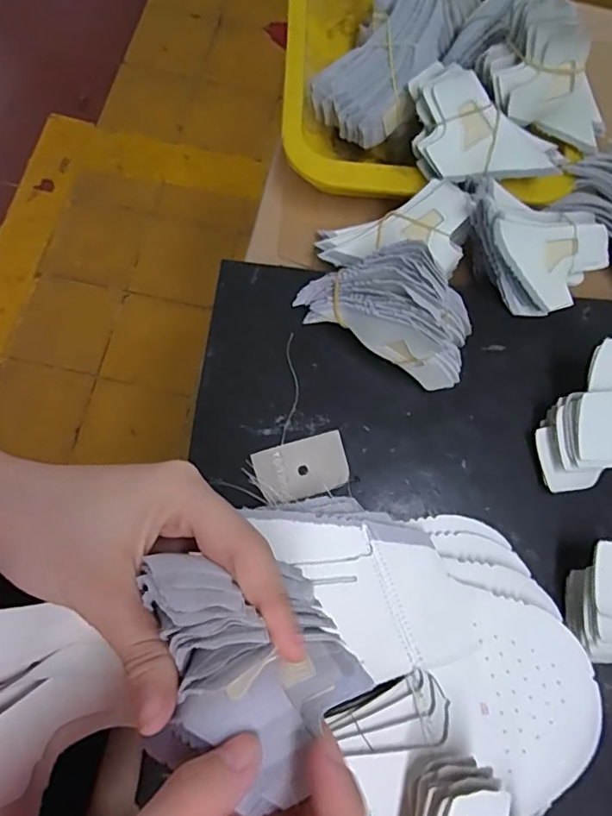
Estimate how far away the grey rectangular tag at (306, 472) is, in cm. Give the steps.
Edges: (254, 482), (346, 457)
Actual span ≈ 5.4 cm
Apparent span = √((346 - 254)² + (482 - 457)²) = 95 px
Focal length ≈ 550 px
Distance = focal length · actual span / apparent span = 550 · 5.4 / 95 = 31.3 cm
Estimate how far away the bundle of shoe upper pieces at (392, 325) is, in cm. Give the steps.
Edges: (298, 292), (460, 379)
Actual span ≈ 10.4 cm
Apparent span = √((460 - 298)² + (379 - 292)²) = 184 px
Distance = focal length · actual span / apparent span = 550 · 10.4 / 184 = 31.1 cm
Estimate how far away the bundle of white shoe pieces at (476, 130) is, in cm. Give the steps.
Edges: (412, 148), (557, 148)
Actual span ≈ 8.7 cm
Apparent span = 557 - 412 = 145 px
Distance = focal length · actual span / apparent span = 550 · 8.7 / 145 = 33.0 cm
